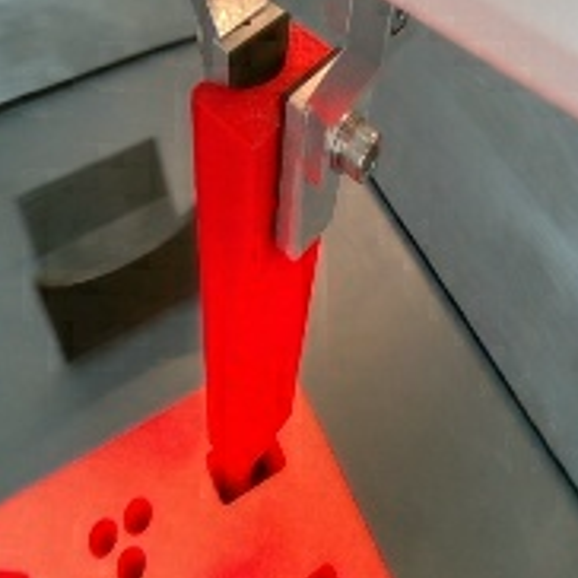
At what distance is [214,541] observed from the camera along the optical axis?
26.3 cm

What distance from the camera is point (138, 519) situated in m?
0.273

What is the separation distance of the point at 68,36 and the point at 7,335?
0.240m

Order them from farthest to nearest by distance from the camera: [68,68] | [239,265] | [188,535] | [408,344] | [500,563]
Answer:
[68,68]
[408,344]
[500,563]
[188,535]
[239,265]

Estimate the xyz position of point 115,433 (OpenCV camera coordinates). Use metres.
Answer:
(-0.120, 0.075, 0.333)

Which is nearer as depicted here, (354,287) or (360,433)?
(360,433)

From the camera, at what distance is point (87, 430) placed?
331mm

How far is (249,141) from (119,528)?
0.672 feet

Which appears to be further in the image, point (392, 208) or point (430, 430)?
point (392, 208)

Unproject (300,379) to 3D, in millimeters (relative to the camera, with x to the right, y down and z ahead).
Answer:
(8, 50, 366)

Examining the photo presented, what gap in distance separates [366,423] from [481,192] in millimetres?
165

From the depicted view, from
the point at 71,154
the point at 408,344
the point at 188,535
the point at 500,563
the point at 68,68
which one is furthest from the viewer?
the point at 68,68

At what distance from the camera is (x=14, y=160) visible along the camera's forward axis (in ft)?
1.412

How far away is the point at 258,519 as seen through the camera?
10.67 inches

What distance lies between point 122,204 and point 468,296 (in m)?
0.283

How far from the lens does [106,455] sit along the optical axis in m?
0.276

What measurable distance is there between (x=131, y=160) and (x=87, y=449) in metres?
0.178

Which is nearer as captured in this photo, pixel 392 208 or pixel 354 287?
pixel 354 287

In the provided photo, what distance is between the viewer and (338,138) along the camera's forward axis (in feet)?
0.373

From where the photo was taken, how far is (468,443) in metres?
0.359

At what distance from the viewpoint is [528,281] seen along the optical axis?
0.377 metres

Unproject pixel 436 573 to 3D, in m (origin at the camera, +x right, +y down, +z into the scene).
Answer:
(0.092, 0.134, 0.318)

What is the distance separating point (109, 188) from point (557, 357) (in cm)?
34.8
